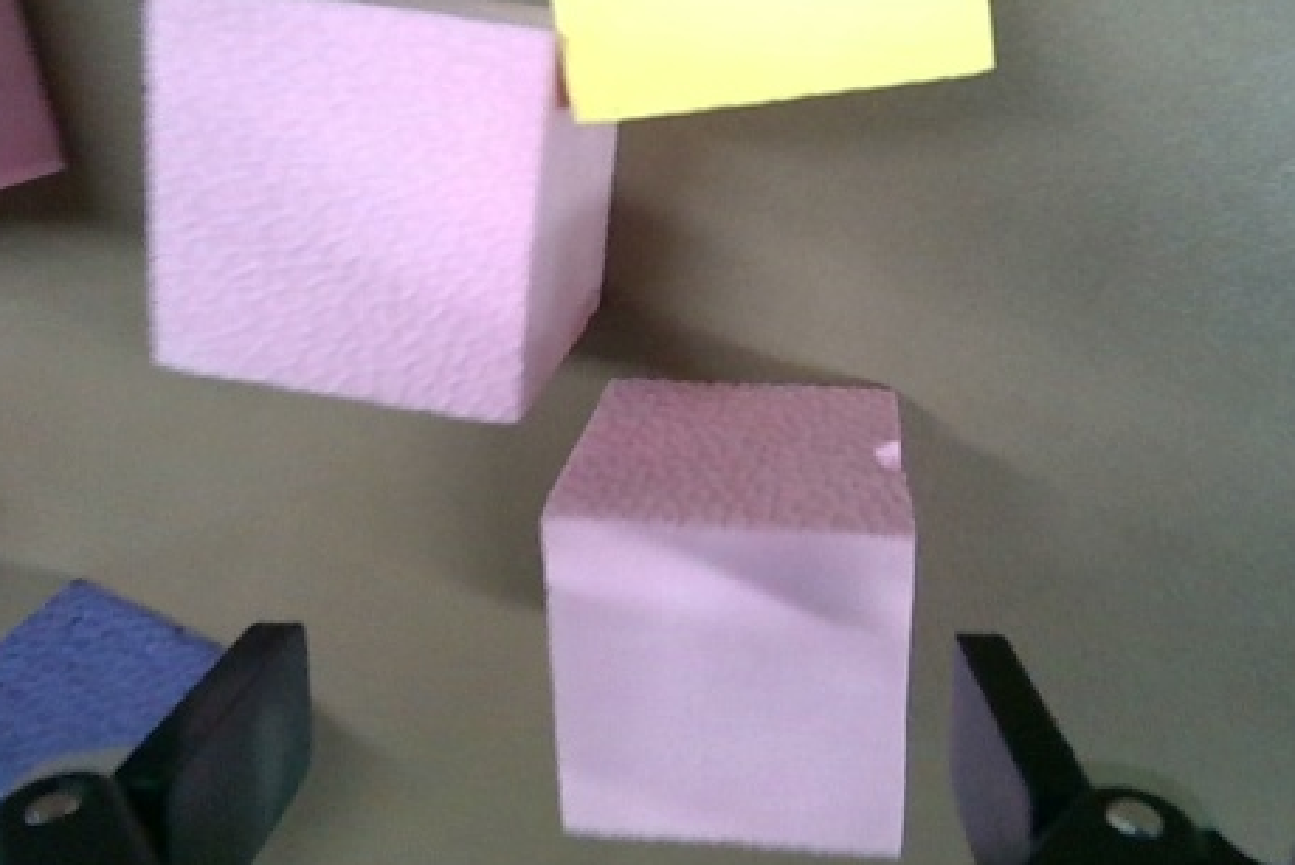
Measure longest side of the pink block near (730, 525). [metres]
0.082 metres

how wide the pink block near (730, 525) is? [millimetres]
58 millimetres

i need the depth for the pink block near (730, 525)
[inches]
6.8 inches

